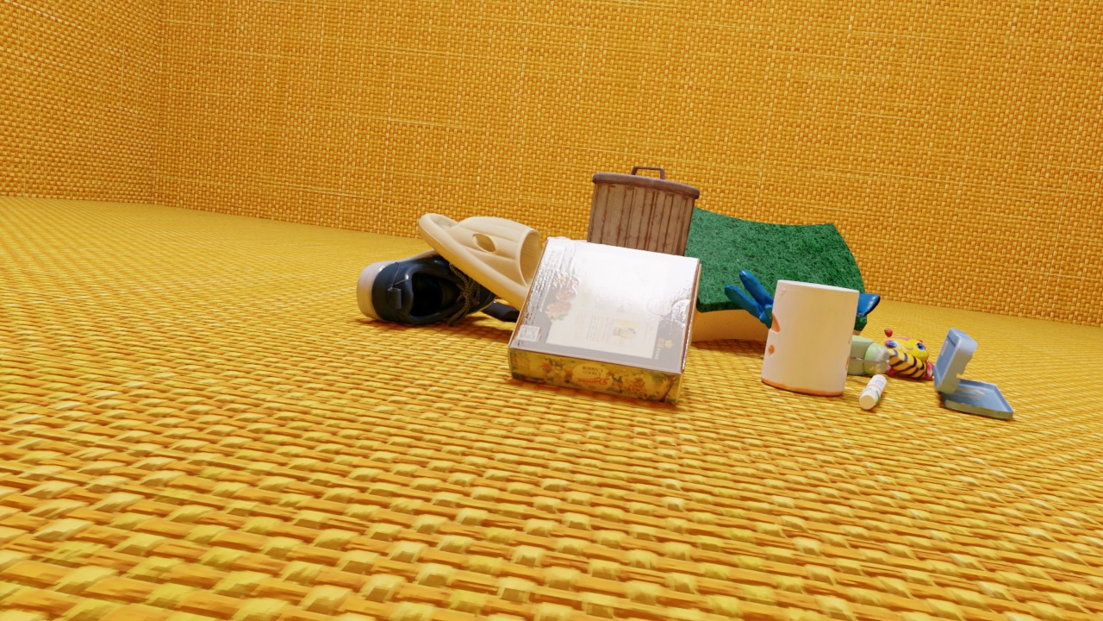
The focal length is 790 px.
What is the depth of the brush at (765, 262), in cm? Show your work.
Edges: (686, 255), (842, 237)
True span across the view ~ 21.6 cm
Span in pixels = sqrt((842 - 686)**2 + (255 - 237)**2) = 157 px
Depth = focal length * true span / span in pixels = 790 * 21.6 / 157 = 108.7 cm
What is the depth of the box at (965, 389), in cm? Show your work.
Edges: (950, 328), (998, 419)
True span across the view ~ 11.2 cm
Span in pixels = sqrt((998 - 950)**2 + (419 - 328)**2) = 103 px
Depth = focal length * true span / span in pixels = 790 * 11.2 / 103 = 85.9 cm
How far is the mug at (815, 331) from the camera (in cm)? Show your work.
Edges: (819, 284), (802, 393)
True span across the view ~ 11.2 cm
Span in pixels = sqrt((819 - 802)**2 + (393 - 284)**2) = 110 px
Depth = focal length * true span / span in pixels = 790 * 11.2 / 110 = 80.4 cm
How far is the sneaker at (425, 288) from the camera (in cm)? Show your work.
Edges: (360, 311), (480, 285)
True span across the view ~ 14.5 cm
Span in pixels = sqrt((480 - 360)**2 + (311 - 285)**2) = 123 px
Depth = focal length * true span / span in pixels = 790 * 14.5 / 123 = 93.1 cm
